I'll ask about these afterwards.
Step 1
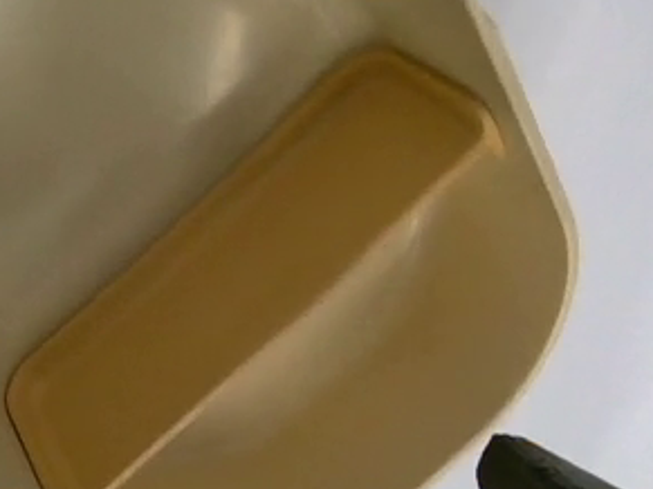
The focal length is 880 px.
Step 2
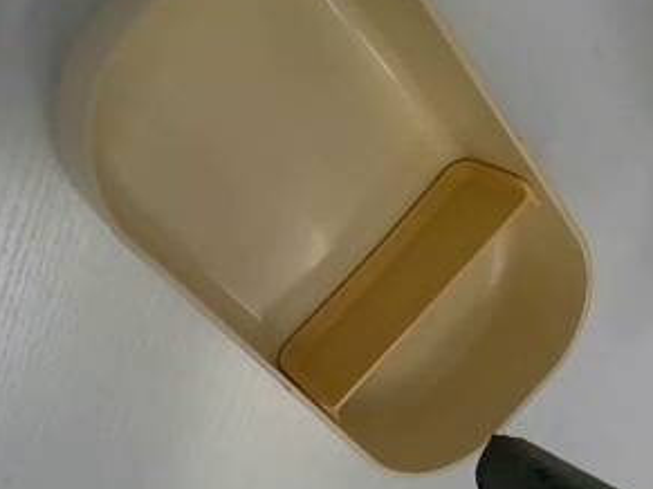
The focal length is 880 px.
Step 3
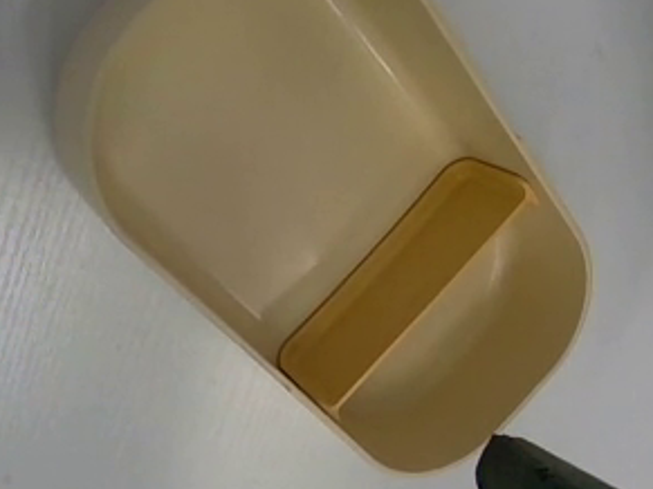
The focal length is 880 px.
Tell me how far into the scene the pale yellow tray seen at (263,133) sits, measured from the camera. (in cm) 26.7
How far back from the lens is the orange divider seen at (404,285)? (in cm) 29.0
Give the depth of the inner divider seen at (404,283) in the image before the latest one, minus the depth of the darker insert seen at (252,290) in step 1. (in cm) 13.7
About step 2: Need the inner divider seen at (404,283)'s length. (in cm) 9.7
